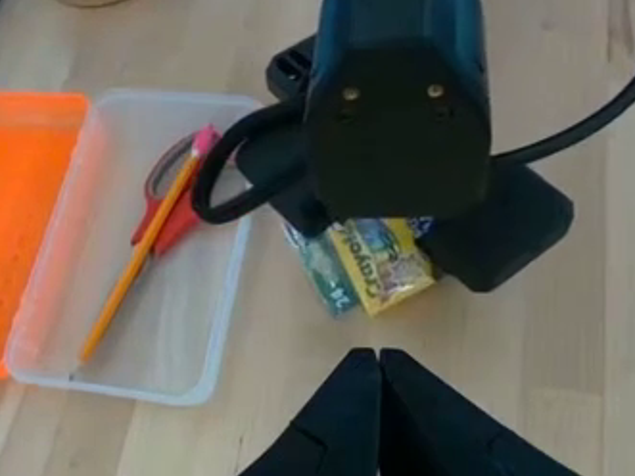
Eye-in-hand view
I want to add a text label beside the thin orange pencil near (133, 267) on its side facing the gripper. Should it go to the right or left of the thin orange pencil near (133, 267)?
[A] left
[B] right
[B]
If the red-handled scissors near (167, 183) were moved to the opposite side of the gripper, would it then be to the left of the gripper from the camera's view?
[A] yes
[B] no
[B]
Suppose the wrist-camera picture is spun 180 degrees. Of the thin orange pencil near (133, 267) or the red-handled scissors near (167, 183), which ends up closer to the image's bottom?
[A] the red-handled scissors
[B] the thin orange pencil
[A]
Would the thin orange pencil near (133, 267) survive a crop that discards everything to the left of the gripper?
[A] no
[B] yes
[A]
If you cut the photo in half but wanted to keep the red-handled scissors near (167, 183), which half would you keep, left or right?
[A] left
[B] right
[A]
